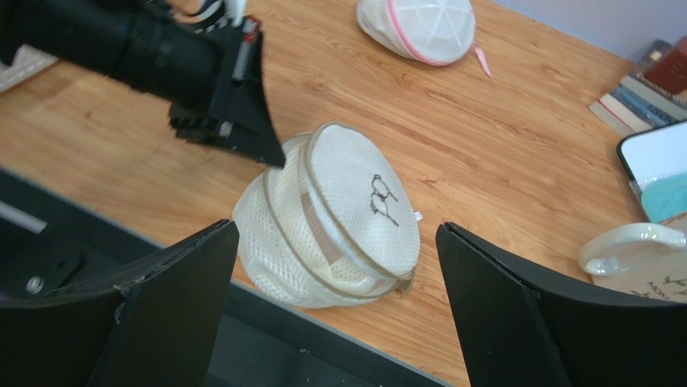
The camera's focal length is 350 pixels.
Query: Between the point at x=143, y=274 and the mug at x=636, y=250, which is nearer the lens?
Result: point at x=143, y=274
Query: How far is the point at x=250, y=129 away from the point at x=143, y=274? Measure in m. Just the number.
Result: 0.207
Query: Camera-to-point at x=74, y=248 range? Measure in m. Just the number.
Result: 0.297
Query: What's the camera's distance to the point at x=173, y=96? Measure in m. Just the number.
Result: 0.244
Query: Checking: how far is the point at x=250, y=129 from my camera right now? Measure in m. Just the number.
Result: 0.281
